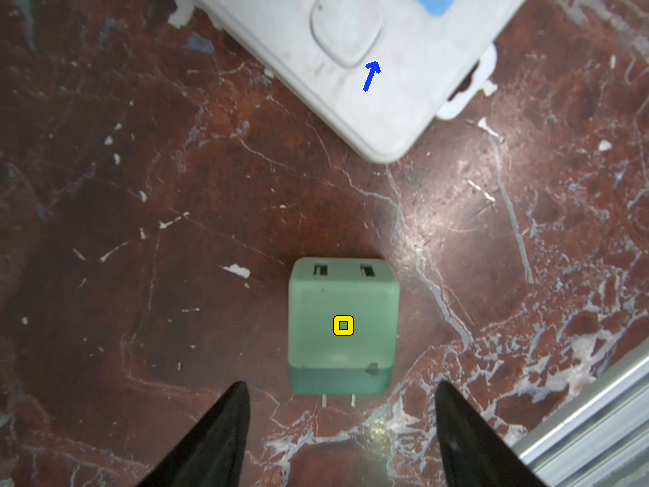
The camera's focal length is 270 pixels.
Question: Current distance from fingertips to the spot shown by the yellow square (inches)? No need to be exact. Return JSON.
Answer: {"result_in": 1}

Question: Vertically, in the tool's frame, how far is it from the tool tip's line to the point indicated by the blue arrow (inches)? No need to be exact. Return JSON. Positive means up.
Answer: {"up_in": 4}

